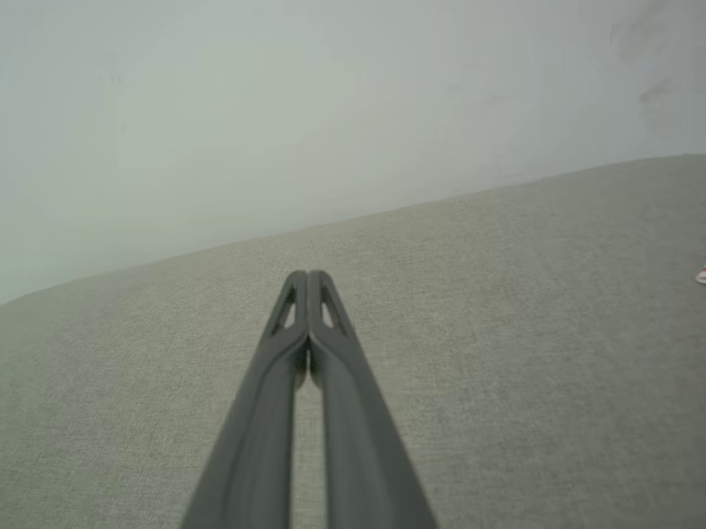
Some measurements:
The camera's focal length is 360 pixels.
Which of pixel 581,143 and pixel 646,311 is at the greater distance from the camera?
Pixel 581,143

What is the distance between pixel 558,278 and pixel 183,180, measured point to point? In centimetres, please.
57cm

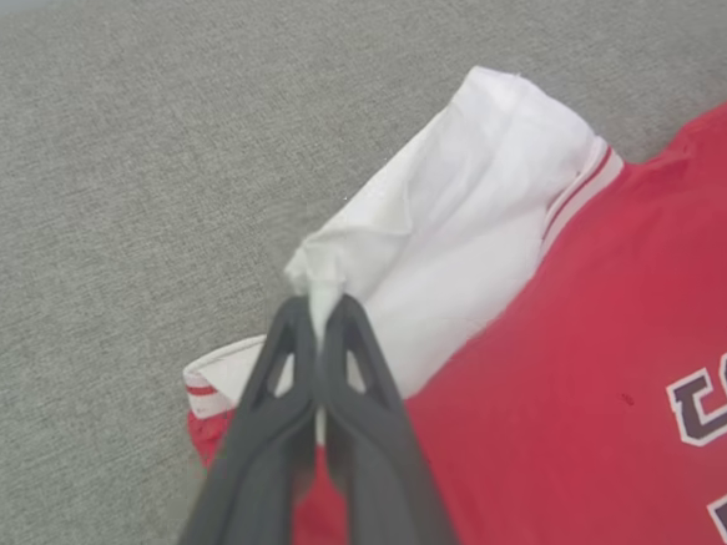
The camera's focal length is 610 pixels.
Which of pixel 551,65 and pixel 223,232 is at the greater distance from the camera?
Pixel 551,65

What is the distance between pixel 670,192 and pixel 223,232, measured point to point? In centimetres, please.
19cm

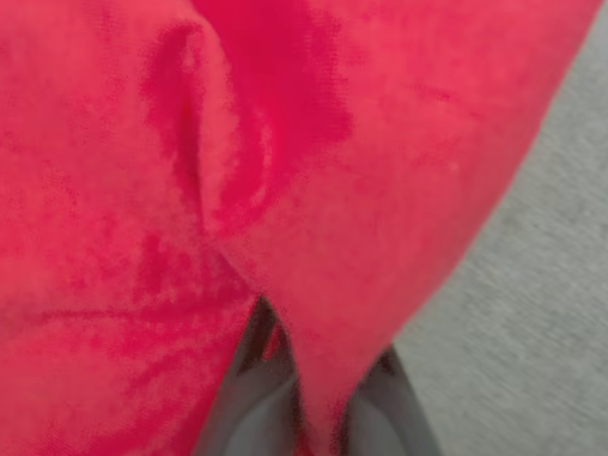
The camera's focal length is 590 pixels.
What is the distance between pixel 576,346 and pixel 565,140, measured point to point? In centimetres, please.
6cm

